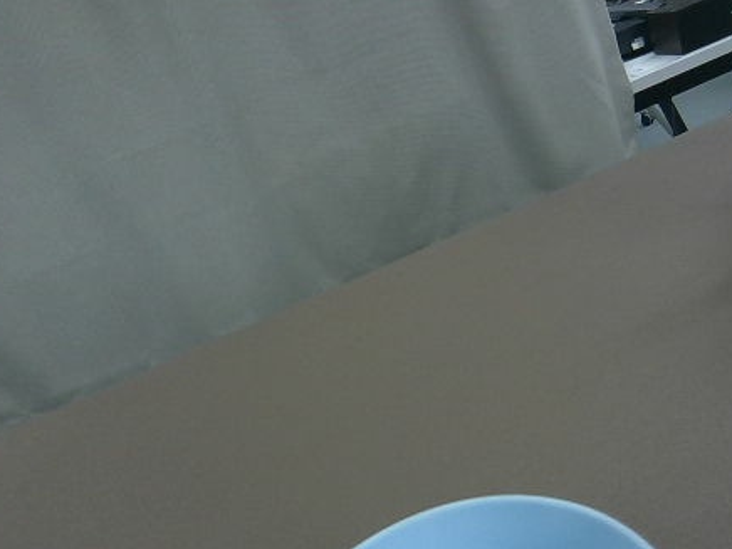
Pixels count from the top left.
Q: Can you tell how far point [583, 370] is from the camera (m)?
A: Roughly 0.339 m.
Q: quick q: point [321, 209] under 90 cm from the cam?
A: No
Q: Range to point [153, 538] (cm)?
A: 34.9 cm.
